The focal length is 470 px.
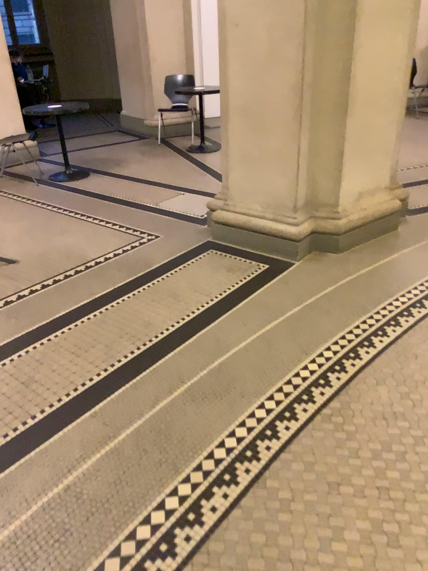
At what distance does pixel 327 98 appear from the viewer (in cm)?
281

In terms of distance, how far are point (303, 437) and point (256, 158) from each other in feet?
6.16

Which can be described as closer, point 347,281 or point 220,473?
point 220,473

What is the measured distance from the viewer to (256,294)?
2660 mm

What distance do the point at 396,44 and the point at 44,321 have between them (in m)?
2.66

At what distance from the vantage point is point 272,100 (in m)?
2.79

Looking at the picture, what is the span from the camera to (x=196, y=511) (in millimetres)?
1460

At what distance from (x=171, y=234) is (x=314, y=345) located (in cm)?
165

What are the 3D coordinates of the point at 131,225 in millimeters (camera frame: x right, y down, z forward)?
(-641, -424, 3709)

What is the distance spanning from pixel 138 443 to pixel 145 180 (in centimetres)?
348

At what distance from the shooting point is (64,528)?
143cm

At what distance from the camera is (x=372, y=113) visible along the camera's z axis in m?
2.98

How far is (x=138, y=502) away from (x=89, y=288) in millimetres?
1559

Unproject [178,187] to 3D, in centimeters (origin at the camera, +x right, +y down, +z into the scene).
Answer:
(-34, -89, 456)

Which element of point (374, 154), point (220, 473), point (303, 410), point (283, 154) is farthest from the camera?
point (374, 154)

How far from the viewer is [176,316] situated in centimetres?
249

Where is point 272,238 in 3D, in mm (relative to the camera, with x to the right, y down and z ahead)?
(391, -269, 3131)

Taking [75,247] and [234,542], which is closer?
[234,542]

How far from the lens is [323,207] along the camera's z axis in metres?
3.11

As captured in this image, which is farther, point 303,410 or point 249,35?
point 249,35

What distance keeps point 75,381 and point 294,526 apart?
1.09m

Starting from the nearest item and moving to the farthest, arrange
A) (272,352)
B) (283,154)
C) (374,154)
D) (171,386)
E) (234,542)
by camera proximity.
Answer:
(234,542) < (171,386) < (272,352) < (283,154) < (374,154)

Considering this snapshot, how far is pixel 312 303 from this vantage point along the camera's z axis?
2.55m
